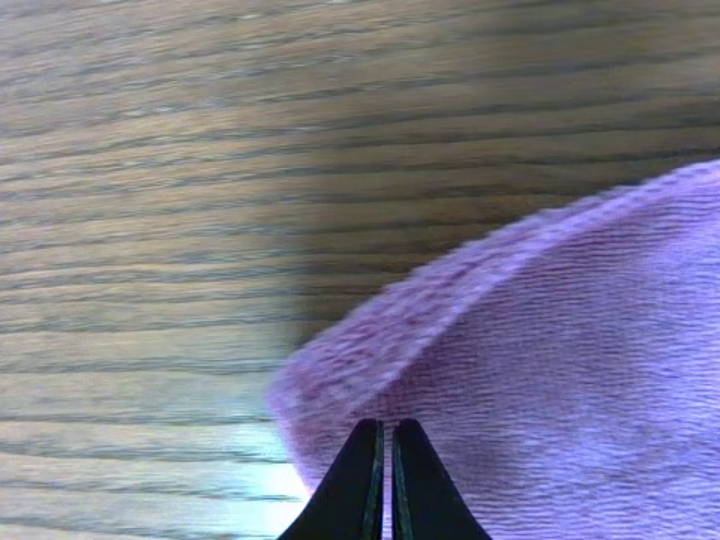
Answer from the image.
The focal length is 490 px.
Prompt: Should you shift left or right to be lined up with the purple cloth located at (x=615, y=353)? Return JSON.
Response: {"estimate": "right"}

